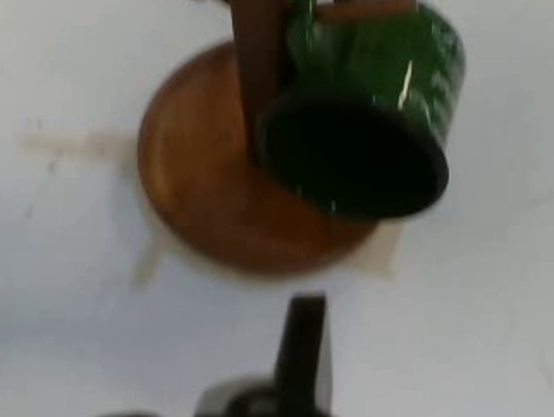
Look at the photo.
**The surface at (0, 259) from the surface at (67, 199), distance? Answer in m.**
0.046m

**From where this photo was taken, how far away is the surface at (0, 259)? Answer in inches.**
22.4in

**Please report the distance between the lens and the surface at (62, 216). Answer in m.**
0.578m

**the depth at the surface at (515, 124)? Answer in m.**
0.585m

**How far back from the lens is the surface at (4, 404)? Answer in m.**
0.532m

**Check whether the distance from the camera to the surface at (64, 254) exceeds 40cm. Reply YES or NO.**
YES

